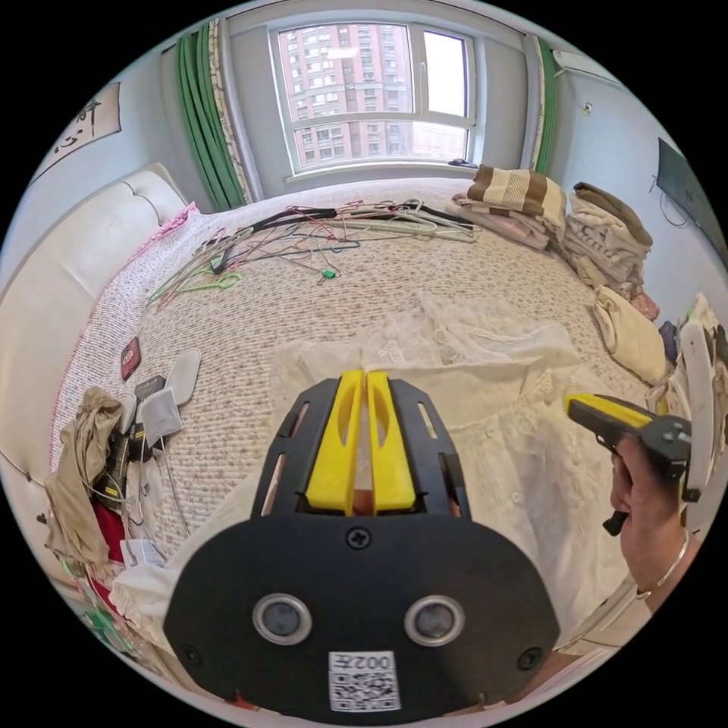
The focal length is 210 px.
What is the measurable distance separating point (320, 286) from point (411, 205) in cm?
47.1

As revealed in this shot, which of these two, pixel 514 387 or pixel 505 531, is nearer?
pixel 505 531

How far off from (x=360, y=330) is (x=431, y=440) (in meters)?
0.281

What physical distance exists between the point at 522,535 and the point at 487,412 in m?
0.156

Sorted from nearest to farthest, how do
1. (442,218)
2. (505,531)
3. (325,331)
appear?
(505,531)
(325,331)
(442,218)

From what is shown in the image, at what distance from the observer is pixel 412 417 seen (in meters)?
0.089

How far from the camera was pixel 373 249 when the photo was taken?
0.478 m

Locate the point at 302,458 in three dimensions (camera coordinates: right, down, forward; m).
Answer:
(-0.023, 0.032, 0.072)

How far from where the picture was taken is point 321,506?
0.199ft

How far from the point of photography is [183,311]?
1.371 ft

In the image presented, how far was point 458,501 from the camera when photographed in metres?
0.059

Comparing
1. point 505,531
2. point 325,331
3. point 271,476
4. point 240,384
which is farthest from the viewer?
point 325,331

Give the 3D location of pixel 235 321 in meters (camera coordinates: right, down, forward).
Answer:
(-0.265, -0.099, 0.377)

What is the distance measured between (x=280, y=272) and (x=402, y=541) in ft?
1.762

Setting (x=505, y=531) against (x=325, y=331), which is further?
(x=325, y=331)

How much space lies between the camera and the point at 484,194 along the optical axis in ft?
1.432

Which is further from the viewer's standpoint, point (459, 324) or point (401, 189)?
point (401, 189)

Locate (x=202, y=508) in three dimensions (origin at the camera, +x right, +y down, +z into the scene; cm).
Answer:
(-21.9, 18.1, 19.6)

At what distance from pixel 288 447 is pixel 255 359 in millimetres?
295

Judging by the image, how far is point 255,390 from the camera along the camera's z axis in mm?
293

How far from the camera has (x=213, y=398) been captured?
0.289 metres

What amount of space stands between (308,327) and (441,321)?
22.2cm

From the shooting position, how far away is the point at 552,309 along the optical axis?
1.129 feet
